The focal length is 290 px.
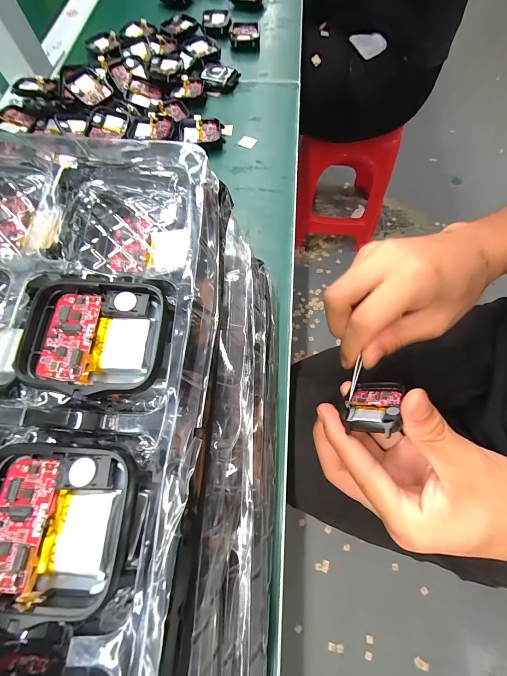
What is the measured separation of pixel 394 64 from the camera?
624mm

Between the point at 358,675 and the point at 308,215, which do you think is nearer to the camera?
the point at 358,675

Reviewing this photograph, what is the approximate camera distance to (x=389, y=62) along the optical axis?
615 mm

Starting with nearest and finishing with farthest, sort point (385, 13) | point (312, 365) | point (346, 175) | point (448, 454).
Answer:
point (448, 454) < point (312, 365) < point (385, 13) < point (346, 175)

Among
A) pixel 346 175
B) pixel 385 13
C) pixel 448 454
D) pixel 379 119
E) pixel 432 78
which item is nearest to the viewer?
pixel 448 454

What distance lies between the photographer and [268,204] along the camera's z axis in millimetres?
266

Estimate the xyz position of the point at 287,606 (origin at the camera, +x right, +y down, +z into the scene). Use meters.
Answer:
(0.086, 0.674, 0.717)

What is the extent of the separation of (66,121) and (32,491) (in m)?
0.361

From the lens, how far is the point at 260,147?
11.56 inches

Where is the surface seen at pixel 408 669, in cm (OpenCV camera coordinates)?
(35.6, 76.2, 65.7)

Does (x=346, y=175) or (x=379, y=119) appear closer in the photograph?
(x=379, y=119)

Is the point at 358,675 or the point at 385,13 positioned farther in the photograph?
the point at 358,675

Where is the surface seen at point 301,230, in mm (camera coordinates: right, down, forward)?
(186, -419, 1112)

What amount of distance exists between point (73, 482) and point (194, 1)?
2.009 ft

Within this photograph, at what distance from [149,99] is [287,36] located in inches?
8.76

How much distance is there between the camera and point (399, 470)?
0.201 m

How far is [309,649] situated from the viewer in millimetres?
687

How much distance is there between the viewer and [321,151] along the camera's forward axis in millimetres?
809

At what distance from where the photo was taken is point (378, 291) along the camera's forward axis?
0.618 feet

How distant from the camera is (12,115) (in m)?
0.304

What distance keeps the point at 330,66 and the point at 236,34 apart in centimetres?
35.0

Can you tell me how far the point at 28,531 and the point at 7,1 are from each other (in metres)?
0.472

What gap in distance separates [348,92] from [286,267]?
692 mm
